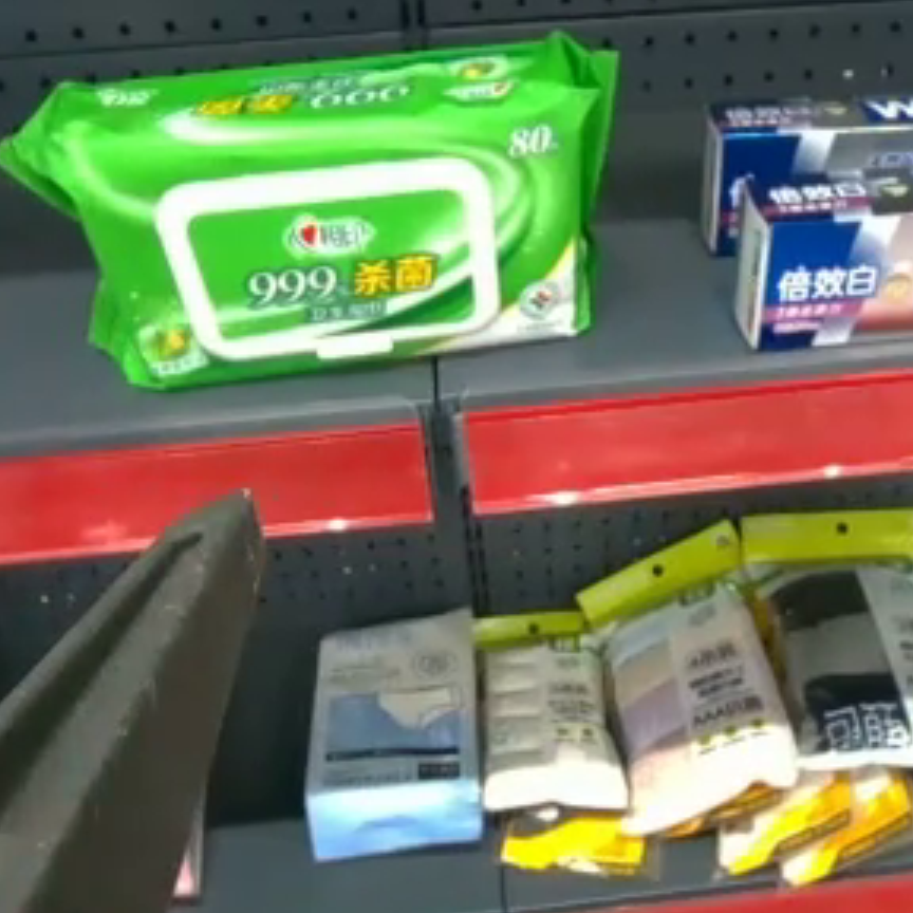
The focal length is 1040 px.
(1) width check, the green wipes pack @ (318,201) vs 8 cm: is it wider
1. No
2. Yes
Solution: 2
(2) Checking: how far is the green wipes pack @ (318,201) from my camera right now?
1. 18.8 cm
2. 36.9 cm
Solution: 2
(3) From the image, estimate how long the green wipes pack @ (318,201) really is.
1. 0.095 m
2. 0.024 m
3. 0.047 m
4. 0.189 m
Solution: 4
